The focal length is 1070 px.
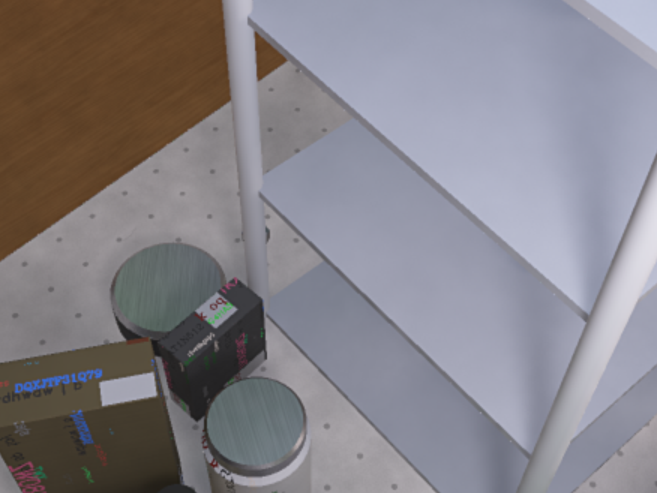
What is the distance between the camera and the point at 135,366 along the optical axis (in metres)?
0.60

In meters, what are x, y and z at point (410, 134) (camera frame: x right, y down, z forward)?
(0.040, -0.055, 0.525)

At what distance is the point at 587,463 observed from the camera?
2.453ft

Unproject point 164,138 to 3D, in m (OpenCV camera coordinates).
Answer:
(-0.298, -0.196, 1.973)

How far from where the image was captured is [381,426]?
2.502ft

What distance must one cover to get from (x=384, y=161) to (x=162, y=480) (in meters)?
0.25

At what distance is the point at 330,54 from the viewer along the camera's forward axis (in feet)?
1.82

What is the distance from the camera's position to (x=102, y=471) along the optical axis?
0.65 metres

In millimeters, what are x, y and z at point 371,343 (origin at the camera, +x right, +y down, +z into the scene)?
(32, 73, 801)

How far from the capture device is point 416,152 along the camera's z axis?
51.9 centimetres

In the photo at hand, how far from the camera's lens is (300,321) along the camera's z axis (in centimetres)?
81.2

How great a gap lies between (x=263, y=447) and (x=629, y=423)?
29.0 cm

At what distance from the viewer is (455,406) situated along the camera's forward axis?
77.2cm

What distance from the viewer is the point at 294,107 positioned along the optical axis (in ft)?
3.10
